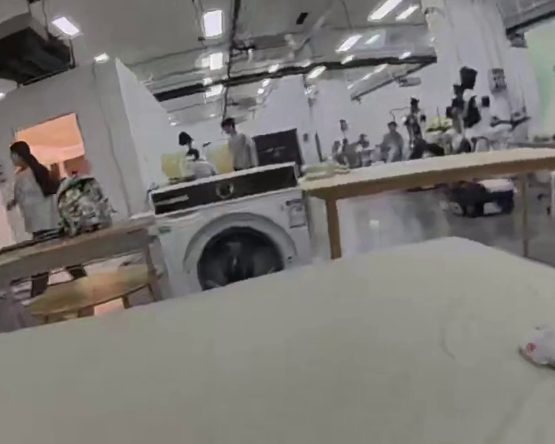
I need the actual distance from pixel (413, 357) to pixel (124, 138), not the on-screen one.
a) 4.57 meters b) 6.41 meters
b)
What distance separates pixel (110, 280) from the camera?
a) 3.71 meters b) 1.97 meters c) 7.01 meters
b)
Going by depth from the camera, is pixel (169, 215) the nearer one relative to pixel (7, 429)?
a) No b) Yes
a)
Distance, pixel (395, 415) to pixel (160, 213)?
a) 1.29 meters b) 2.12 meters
a)
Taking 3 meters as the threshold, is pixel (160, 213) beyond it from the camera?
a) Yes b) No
b)
